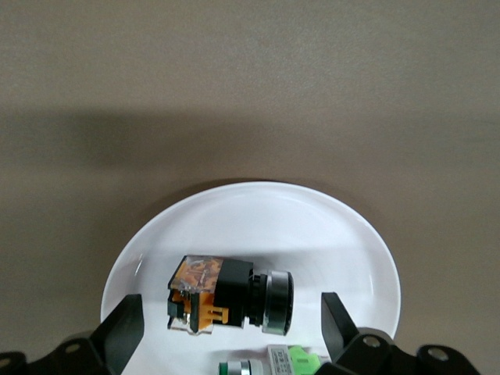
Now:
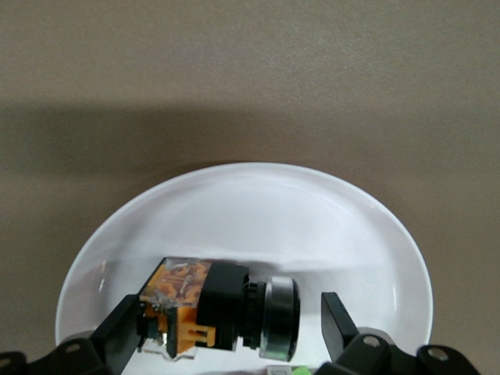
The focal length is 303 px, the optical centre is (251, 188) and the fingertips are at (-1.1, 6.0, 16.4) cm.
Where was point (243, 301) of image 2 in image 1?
[249, 289]
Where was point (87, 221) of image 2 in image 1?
[123, 227]
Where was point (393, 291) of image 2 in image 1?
[370, 281]
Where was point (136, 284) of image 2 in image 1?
[162, 277]
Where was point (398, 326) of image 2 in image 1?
[375, 309]
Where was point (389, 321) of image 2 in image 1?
[368, 305]
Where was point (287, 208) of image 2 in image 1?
[283, 214]
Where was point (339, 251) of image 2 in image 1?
[324, 247]
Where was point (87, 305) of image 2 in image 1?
[123, 292]
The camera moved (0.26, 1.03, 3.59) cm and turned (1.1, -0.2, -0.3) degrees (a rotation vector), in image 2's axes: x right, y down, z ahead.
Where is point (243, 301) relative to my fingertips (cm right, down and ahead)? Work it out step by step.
Same point in image 1: (249, 289)
Lens distortion: small
Corrected for the turn = (249, 289) rotated by (-1.1, 0.2, 0.3) degrees = (250, 295)
Parallax in x = 250 - 243 = 7 px, too small to triangulate
Estimated depth ≈ 12.4 cm
Right of the camera = (x - centre x) · depth / focal length = (243 - 251) · 12.4 / 303 = -0.3 cm
Down from the camera = (y - centre y) · depth / focal length = (301 - 188) · 12.4 / 303 = 4.6 cm
Offset = (right, down, depth) - fingertips = (-0.3, 4.6, 12.4) - (-1.1, 6.0, 16.4) = (0.8, -1.4, -4.0) cm
Would the fingertips close on that exact spot? maybe
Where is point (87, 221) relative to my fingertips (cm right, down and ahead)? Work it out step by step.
Same point in image 1: (123, 227)
Lens distortion: small
Corrected for the turn = (123, 227) rotated by (-1.1, 0.2, 0.3) degrees = (124, 232)
Parallax in x = 124 - 87 = 37 px
Pixels from centre = 124 - 251 = -127 px
Depth = (focal length · move right - pixels from centre · move ahead) / parallax = (303 · 0.26 - (-127) · 3.59) / 37 = (78.78 - (-455.93)) / 37 = 534.71 / 37 = 14.5 cm
Right of the camera = (x - centre x) · depth / focal length = (87 - 251) · 14.5 / 303 = -7.8 cm
Down from the camera = (y - centre y) · depth / focal length = (221 - 188) · 14.5 / 303 = 1.6 cm
Offset = (right, down, depth) - fingertips = (-7.8, 1.6, 14.5) - (-1.1, 6.0, 16.4) = (-6.7, -4.4, -1.9) cm
Would the fingertips close on that exact spot? no
